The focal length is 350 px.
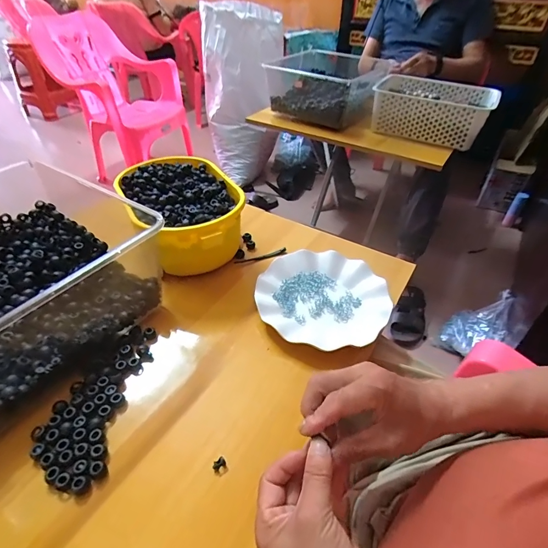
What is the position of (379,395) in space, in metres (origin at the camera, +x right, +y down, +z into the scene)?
(0.088, 0.101, 0.296)

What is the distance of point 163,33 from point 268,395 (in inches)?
103.73

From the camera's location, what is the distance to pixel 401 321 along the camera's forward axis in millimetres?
1097

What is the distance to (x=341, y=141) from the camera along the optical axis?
100.5 cm

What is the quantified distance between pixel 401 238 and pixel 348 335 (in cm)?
105.9

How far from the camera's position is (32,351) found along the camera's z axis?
38.7 centimetres

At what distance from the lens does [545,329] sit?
701mm

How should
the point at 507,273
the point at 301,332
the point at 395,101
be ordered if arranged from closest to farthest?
the point at 301,332 → the point at 395,101 → the point at 507,273

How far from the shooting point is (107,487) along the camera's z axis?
332 mm

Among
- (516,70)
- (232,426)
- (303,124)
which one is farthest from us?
(516,70)

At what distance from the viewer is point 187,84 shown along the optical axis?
8.137 ft

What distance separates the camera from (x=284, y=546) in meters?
0.26

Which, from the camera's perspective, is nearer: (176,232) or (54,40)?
(176,232)

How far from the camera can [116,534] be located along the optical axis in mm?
307

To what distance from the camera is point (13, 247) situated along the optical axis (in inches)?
19.80

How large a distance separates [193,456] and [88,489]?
97 millimetres

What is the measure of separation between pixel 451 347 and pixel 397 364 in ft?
2.26

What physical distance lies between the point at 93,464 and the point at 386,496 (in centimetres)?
29.0

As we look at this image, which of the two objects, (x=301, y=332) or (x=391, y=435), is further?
(x=301, y=332)

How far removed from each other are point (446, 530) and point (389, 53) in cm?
180.6

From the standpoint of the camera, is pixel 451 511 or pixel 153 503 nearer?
pixel 451 511

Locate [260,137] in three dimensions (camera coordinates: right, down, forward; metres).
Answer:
(-0.065, -0.660, 1.714)

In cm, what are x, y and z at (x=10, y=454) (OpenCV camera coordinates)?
(-26.5, 18.2, 35.6)
